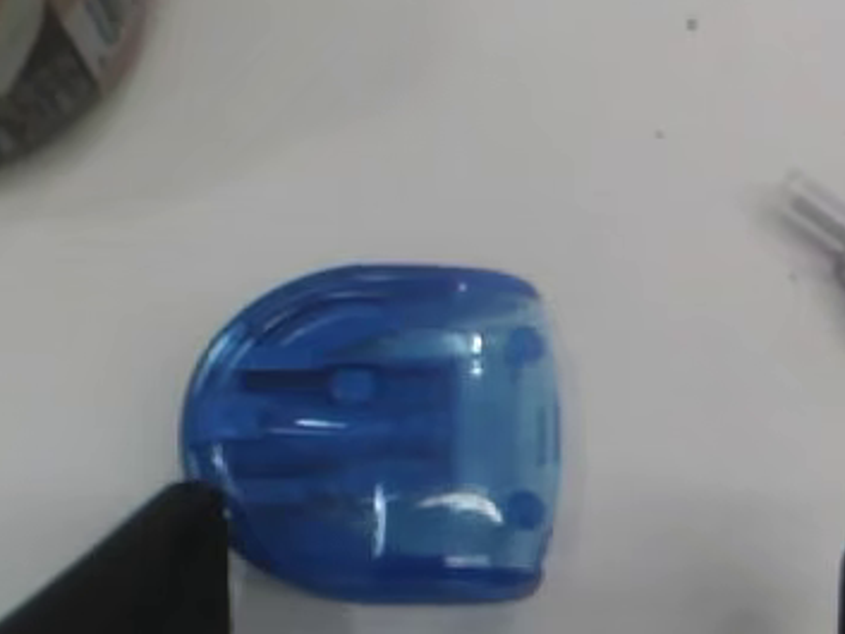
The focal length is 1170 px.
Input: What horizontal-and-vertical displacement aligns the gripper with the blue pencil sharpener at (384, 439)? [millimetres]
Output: Move the gripper 16 mm to the left and 9 mm up.
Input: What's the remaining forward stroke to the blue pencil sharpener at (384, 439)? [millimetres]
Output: Around 9 mm to go.
